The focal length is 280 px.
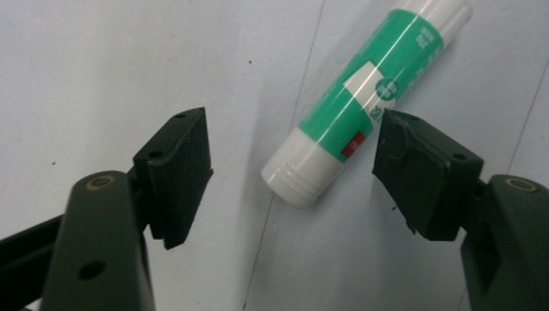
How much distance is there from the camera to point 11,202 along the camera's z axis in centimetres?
16.5

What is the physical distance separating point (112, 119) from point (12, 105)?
6.5cm

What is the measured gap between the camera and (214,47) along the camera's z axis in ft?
0.44

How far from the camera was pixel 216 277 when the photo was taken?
0.477 feet

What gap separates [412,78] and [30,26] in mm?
195

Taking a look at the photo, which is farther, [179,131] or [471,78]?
[471,78]

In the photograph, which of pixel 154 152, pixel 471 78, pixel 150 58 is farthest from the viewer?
pixel 150 58

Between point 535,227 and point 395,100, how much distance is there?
0.193ft

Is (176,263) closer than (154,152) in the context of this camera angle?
No

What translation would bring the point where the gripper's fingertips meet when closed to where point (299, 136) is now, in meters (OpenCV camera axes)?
(0.005, -0.003, 0.002)

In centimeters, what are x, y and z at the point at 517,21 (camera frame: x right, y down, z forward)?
(9.7, -5.3, 11.1)

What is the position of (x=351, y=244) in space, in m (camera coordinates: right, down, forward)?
(0.036, 0.041, 0.131)

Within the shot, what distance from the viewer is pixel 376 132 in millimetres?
125

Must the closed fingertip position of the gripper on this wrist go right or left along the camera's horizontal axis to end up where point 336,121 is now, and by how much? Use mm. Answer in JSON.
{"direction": "right", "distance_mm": 18}

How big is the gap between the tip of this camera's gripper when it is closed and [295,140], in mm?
5

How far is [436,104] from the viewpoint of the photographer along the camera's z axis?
11.9 cm

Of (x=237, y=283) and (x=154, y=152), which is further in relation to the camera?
(x=237, y=283)

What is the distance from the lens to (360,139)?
107 mm

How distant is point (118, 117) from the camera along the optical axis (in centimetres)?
14.8

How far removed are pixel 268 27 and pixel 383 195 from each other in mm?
93

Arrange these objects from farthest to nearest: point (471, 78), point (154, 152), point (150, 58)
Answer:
point (150, 58) → point (471, 78) → point (154, 152)

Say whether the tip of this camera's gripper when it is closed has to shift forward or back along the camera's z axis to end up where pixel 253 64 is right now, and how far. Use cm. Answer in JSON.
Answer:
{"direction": "forward", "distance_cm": 2.4}

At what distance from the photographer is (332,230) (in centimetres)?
13.2

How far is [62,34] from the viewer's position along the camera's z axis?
150 millimetres

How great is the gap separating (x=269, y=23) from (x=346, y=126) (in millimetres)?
63

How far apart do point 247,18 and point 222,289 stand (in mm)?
135

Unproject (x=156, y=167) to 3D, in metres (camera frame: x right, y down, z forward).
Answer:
(-0.031, 0.003, 0.073)
